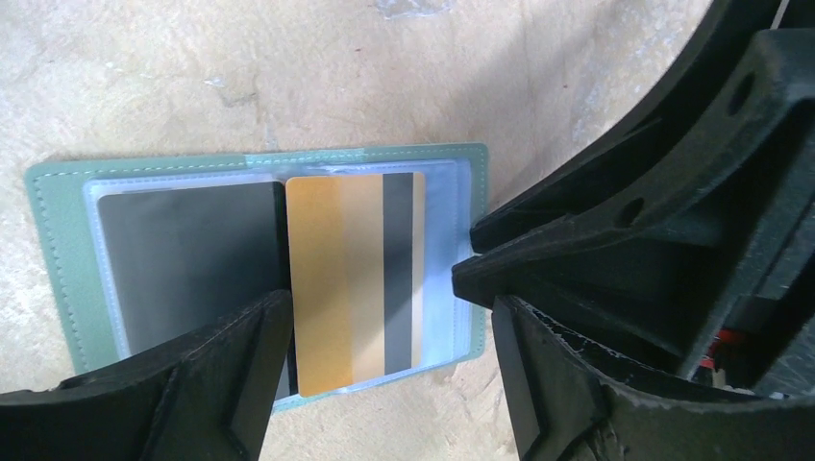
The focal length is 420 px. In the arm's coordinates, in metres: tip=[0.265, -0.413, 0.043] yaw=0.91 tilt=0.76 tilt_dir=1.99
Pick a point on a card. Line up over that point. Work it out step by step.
Card: at (355, 216)
Going straight down, the gripper lands at: (368, 280)
Error right in the image ~ -0.006 m
Error up in the image ~ 0.027 m
Image right, in the arm's axes = (cos(yaw), sin(yaw)) = (cos(0.91), sin(0.91)) = (0.614, 0.790)
Image up, in the arm's axes = (-sin(yaw), cos(yaw)) = (-0.790, 0.614)
Move = error right * image right + error up * image up = -0.006 * (0.614, 0.790) + 0.027 * (-0.790, 0.614) = (-0.025, 0.012) m
Goal = tip + move = (0.265, -0.413) + (-0.025, 0.012) = (0.240, -0.401) m
Length of the move = sqrt((-0.025)**2 + 0.012**2) = 0.028 m
Lined up already (within 0.02 m)? 0.028 >= 0.02, so no
